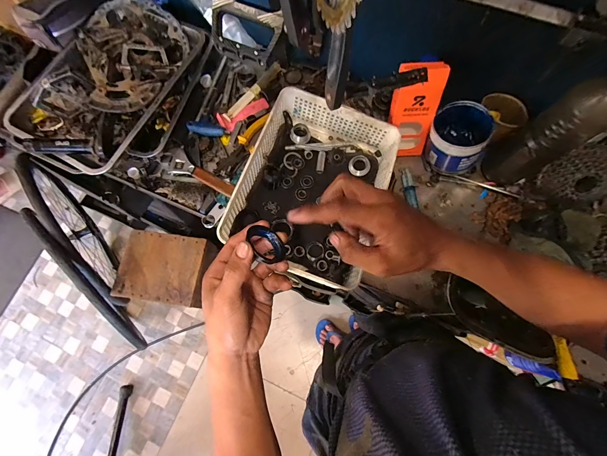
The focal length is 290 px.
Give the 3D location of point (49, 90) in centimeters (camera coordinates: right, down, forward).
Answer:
(-46.9, -25.3, 53.3)

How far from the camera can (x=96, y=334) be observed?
141.0 centimetres

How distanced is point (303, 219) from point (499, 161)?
1.732ft

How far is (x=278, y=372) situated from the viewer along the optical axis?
4.306ft

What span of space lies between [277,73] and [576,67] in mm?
552

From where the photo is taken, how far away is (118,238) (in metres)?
1.547

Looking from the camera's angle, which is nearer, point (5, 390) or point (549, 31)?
point (549, 31)

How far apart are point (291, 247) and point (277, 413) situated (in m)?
1.044

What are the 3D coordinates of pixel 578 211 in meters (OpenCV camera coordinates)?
(0.511, -0.030, 0.536)

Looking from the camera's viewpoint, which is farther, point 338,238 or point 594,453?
point 338,238

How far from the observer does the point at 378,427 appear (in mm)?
280

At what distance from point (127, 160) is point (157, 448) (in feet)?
4.234

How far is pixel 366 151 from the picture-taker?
627mm

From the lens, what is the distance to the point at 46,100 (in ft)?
1.804

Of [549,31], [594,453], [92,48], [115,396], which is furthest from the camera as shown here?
[115,396]

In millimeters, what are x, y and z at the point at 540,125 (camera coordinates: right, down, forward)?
(366, -158, 445)

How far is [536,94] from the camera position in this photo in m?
0.485

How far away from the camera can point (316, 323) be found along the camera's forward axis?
1345mm

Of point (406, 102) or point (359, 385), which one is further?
point (406, 102)

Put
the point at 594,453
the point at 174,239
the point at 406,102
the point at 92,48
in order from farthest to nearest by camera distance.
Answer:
the point at 174,239 → the point at 92,48 → the point at 406,102 → the point at 594,453

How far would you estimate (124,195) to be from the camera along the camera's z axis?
0.849 metres

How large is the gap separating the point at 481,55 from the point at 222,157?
0.528 meters

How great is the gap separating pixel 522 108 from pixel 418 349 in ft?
1.548
